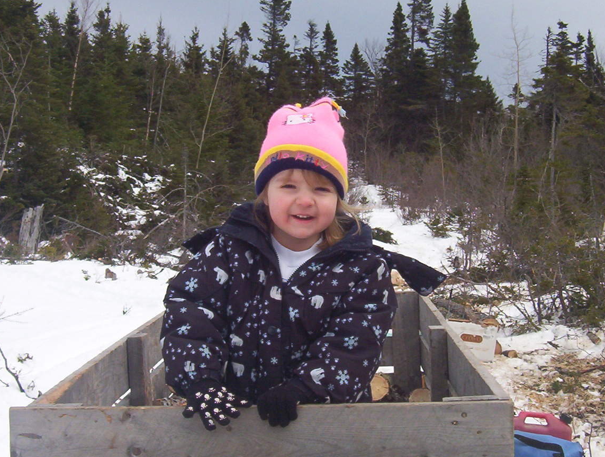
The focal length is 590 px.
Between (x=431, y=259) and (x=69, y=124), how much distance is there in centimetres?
1531

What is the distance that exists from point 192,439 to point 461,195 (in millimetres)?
17483

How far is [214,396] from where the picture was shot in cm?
175

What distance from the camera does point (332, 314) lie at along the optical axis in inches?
89.6

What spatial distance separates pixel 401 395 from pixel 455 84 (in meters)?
37.9

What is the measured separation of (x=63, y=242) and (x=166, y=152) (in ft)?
22.3

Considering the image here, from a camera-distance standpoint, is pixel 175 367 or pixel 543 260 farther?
pixel 543 260

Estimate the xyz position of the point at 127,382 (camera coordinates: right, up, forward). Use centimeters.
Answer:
(-83, -73, 279)

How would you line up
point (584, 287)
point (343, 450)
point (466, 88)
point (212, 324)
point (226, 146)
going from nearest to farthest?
point (343, 450) < point (212, 324) < point (584, 287) < point (226, 146) < point (466, 88)

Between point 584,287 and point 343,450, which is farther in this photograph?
point 584,287

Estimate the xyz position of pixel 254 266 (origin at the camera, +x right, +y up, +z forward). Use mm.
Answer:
(-187, -148, 2329)

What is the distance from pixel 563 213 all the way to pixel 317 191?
956 cm

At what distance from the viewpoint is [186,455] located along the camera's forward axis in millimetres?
1754

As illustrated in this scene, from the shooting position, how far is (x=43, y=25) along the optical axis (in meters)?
30.8

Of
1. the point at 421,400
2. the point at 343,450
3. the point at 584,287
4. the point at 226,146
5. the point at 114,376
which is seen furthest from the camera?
the point at 226,146

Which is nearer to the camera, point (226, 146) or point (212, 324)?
point (212, 324)

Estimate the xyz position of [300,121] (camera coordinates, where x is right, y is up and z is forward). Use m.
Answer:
(-0.01, 0.43, 2.37)

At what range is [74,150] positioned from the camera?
18.2m

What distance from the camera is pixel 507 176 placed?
14.8 metres

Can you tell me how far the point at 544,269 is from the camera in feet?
24.7

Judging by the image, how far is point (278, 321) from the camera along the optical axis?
2245 millimetres

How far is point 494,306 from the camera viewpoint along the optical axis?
7.75 metres

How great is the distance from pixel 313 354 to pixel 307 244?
0.54 meters
